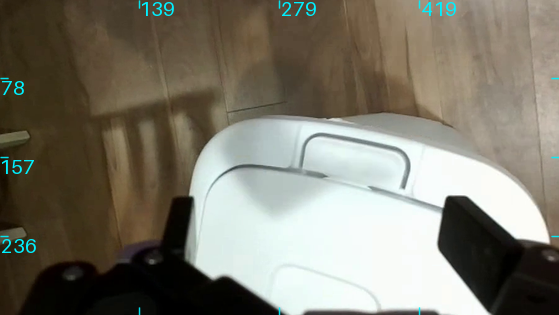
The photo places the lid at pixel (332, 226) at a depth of thirty-nine centimetres.
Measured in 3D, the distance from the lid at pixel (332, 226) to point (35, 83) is one hundred twenty-six centimetres.
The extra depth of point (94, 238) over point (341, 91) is thirty-seven centimetres.
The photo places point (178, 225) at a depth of thirteen centimetres.
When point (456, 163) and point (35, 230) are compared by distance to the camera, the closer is point (456, 163).
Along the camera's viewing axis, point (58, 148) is one hundred thirty-three centimetres out.
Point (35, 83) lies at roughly one hundred thirty-three centimetres from the camera.
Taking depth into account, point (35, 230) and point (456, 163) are one hundred forty-four centimetres apart.
